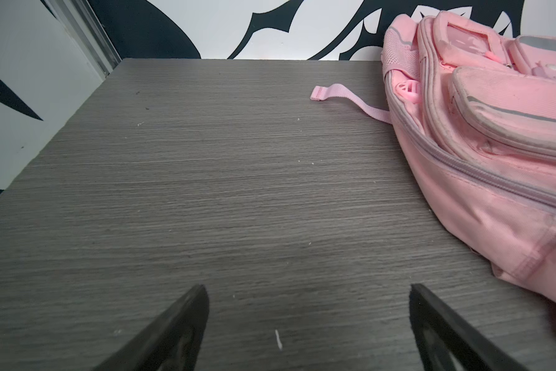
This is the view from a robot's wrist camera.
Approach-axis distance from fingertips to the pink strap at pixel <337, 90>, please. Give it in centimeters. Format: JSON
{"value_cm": 25.7}
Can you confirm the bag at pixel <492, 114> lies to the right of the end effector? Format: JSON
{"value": true}
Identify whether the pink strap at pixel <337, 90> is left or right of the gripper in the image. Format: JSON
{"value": "right"}
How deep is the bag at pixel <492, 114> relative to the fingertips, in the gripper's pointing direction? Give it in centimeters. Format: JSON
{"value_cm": 11.6}
